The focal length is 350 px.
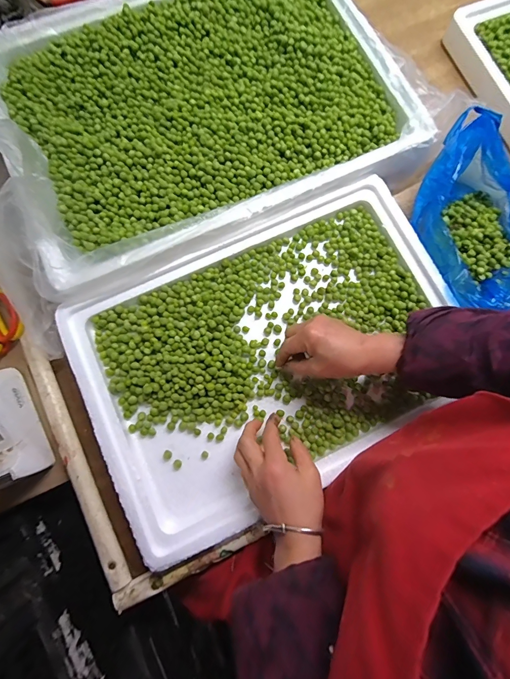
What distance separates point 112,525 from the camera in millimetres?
459

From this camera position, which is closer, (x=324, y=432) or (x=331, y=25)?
(x=324, y=432)

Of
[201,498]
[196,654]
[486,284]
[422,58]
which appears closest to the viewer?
[201,498]

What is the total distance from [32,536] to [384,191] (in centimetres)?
69.2

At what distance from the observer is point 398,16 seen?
2.058ft

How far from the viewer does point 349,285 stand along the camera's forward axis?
506 millimetres

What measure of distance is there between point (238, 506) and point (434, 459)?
0.268m

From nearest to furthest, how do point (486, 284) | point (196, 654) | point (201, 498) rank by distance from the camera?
point (201, 498) < point (486, 284) < point (196, 654)

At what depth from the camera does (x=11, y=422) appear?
0.426 m

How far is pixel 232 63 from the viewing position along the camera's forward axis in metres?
0.562

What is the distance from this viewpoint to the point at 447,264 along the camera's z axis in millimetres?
483

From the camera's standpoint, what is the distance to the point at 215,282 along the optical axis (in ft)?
1.644

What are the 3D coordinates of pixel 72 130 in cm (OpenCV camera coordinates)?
(-27.9, -32.2, 52.1)

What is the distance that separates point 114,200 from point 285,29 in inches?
15.76

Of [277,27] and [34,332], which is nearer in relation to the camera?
[34,332]

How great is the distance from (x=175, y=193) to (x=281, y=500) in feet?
1.423

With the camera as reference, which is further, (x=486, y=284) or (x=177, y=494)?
(x=486, y=284)

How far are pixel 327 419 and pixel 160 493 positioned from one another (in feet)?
0.773

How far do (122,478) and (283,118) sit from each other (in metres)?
0.560

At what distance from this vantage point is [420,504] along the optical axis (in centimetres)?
23.2

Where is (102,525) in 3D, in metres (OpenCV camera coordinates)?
(-0.192, 0.234, 0.449)

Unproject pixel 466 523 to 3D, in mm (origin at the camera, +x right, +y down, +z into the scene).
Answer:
(117, 101, 196)

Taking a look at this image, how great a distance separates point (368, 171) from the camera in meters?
0.506
